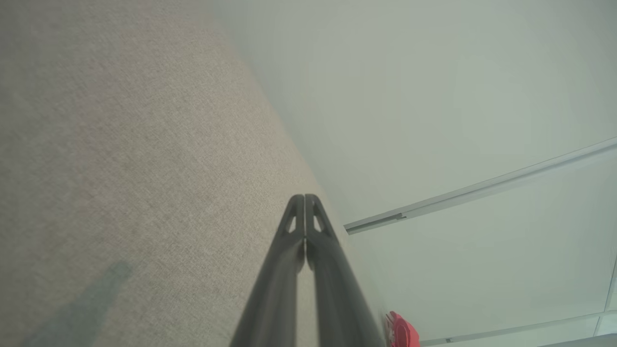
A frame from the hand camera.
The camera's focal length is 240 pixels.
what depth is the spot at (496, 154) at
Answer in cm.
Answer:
74.4 cm
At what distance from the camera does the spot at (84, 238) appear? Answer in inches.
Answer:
4.7 in
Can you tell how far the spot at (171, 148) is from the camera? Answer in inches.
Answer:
7.2 in
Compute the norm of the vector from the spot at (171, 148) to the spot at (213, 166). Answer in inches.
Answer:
1.6 in
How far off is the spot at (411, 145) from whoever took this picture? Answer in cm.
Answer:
74.8 cm
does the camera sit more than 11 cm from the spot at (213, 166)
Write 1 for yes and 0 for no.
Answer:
1
